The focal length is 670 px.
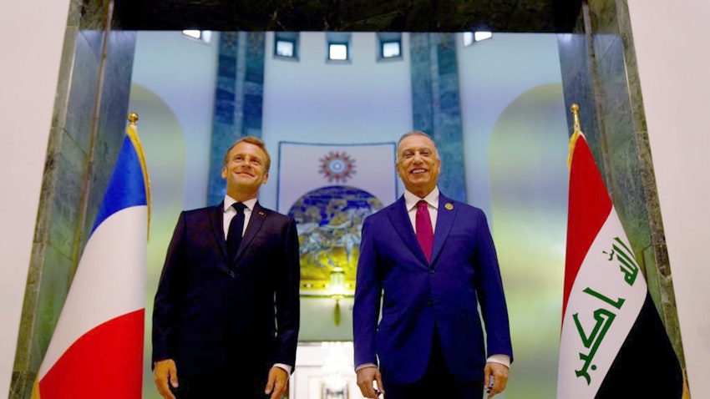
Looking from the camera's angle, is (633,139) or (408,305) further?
(633,139)

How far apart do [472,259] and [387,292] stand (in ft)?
1.30

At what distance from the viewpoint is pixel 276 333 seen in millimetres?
2879

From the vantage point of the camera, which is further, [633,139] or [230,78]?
[230,78]

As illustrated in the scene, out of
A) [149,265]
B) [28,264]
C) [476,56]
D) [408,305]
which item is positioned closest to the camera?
[408,305]

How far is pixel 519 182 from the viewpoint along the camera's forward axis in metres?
9.89

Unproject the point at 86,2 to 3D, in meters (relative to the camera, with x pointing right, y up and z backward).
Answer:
(-1.53, 1.13, -3.82)

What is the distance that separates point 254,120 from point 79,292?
8.09 metres

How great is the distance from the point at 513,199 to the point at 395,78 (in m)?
3.10

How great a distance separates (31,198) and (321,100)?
8.13 m

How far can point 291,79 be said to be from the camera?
11.4 m

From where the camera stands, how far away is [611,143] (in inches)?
150

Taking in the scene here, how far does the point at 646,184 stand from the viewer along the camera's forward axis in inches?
134

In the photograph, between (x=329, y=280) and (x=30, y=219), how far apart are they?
286 inches

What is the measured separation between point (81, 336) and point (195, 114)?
7.89m

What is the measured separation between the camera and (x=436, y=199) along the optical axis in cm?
304

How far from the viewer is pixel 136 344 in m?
3.10

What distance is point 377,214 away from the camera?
3033 mm

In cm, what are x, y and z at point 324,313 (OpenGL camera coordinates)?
(-45, -170, -998)

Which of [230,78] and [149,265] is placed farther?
[230,78]

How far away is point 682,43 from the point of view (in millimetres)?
3688

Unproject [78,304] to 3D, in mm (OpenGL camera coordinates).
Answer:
(-1264, -480, -3064)

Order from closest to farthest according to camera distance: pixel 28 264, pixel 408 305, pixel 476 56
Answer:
1. pixel 408 305
2. pixel 28 264
3. pixel 476 56
